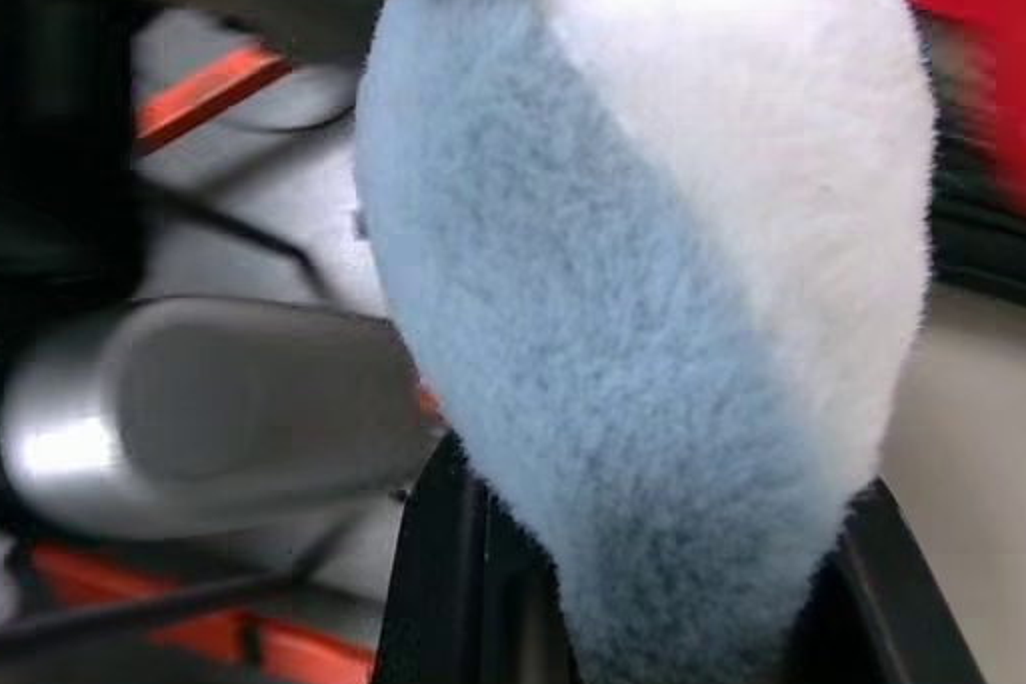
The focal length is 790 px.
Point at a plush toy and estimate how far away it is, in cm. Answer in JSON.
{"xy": [643, 107], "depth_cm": 5.5}
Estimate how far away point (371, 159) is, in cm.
6.2
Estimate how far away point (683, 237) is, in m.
0.054
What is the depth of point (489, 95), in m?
0.056
